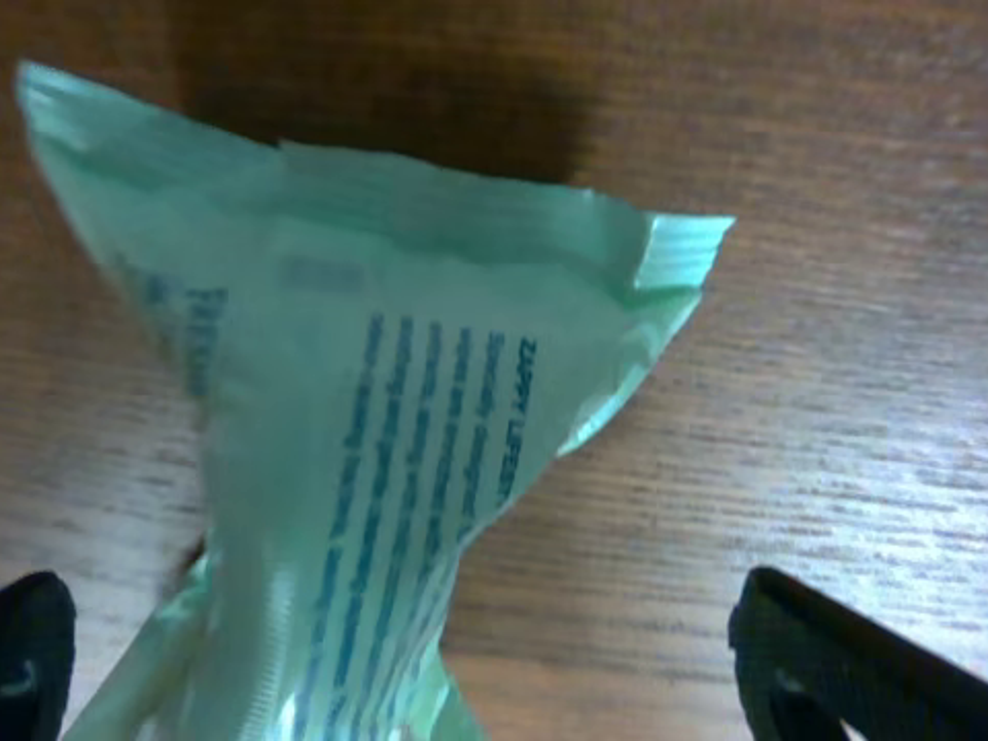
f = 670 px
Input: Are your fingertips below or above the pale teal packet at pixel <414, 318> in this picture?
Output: below
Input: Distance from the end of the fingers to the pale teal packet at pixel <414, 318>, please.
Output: 4 centimeters
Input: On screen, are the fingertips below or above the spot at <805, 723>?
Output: above
